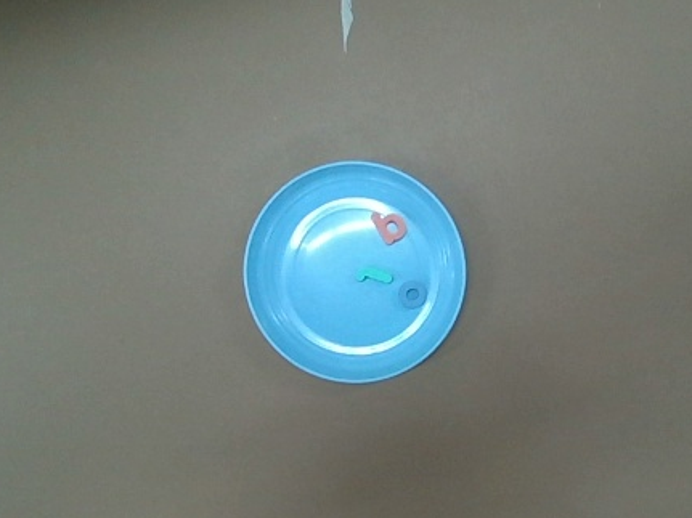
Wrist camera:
Find the distance between the surface at x=291, y=473 and the camera. Measure in millimeters. Answer in JSON. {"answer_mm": 590}
Report the depth value at the surface at x=299, y=327. Measure in millimeters. Answer in JSON. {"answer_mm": 577}
how far is the surface at x=299, y=327 from the surface at x=254, y=117 in real life
Measure in millimeters. Answer in JSON. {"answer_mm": 196}
What's the as-the-crow-flies distance from the surface at x=591, y=206 to the surface at x=198, y=406, in millimeters? Answer in JSON. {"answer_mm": 414}
Estimate depth: the surface at x=214, y=234. Measure in millimeters. Answer in JSON. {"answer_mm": 592}
